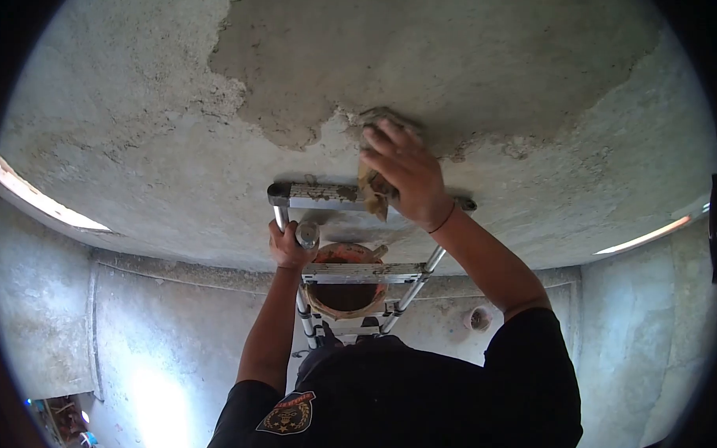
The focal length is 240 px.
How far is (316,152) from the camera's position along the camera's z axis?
34.8 centimetres

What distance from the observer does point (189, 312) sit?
5.548 feet

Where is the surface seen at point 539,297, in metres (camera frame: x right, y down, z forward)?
(0.300, 0.119, 0.304)

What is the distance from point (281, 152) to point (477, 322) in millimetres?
2320

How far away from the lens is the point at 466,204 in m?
0.488

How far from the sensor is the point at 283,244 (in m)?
0.504

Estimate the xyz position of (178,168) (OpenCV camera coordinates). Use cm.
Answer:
(-33.8, -10.6, 35.4)

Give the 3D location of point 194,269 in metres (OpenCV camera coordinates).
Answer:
(-1.465, 0.398, 1.783)

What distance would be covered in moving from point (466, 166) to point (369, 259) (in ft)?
1.825

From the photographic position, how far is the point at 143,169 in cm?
34.1

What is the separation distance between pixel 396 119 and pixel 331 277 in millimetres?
498

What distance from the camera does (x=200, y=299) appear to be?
5.706ft

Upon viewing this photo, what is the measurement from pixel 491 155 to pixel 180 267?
233.9 centimetres

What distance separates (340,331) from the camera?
116.0 centimetres

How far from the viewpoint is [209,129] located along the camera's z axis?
273mm

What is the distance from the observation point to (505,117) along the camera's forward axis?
24.1cm
